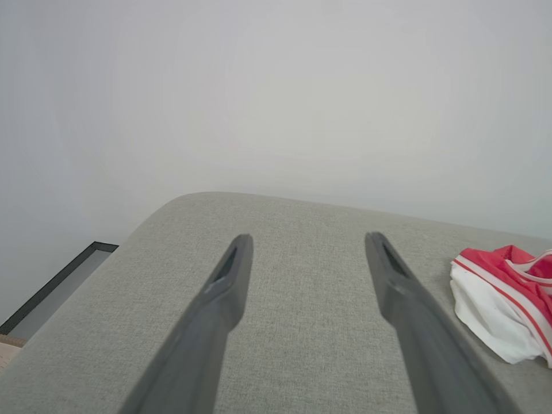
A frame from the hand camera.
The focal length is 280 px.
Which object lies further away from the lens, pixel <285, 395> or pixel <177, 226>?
Pixel <177, 226>.
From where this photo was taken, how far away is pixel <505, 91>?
45.3 cm.
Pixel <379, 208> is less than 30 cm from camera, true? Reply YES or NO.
NO.
